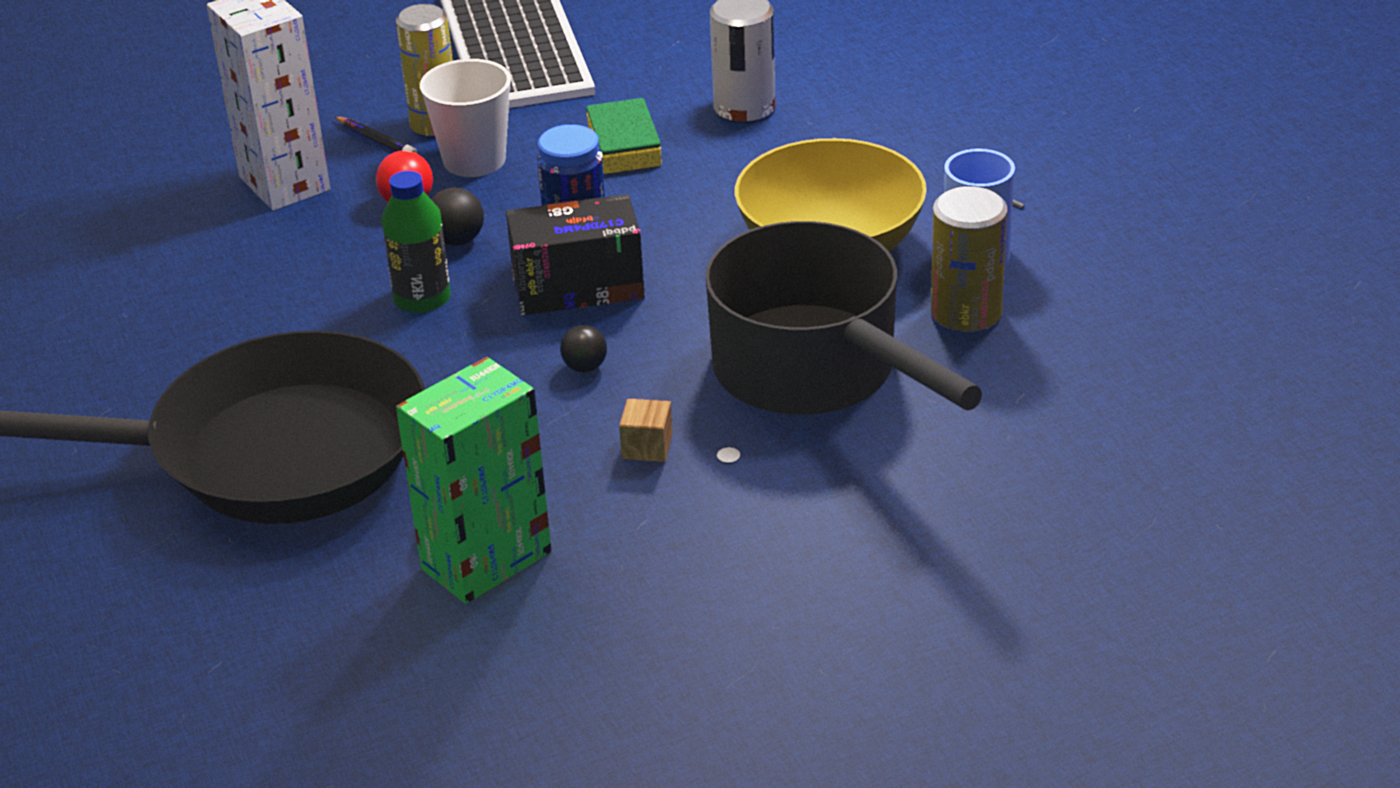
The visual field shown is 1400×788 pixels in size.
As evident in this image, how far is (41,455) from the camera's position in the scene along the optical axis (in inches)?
79.48

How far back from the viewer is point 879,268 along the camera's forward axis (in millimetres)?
2071

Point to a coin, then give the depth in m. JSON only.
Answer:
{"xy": [728, 455], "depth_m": 1.977}

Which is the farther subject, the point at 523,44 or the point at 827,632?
the point at 523,44

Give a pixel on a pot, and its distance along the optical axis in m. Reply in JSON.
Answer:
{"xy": [812, 294], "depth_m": 2.139}

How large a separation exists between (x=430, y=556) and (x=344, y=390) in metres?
0.276

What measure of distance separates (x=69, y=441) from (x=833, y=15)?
1.027 m

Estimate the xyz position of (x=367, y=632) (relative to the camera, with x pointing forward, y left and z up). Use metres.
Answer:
(1.822, 0.265, -0.190)

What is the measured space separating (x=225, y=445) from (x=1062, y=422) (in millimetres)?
735

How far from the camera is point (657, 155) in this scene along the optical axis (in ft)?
7.706

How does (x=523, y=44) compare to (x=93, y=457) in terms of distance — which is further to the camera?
(x=523, y=44)

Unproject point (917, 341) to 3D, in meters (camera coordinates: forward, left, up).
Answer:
(2.101, -0.200, 0.048)

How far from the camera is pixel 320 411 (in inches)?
80.58

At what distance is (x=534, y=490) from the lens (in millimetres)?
1839

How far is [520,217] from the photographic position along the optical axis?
215.4cm

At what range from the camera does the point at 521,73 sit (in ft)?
8.170

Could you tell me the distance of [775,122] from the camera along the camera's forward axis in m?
2.420

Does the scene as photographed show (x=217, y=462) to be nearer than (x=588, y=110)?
Yes

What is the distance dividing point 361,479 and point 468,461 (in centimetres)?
17.4
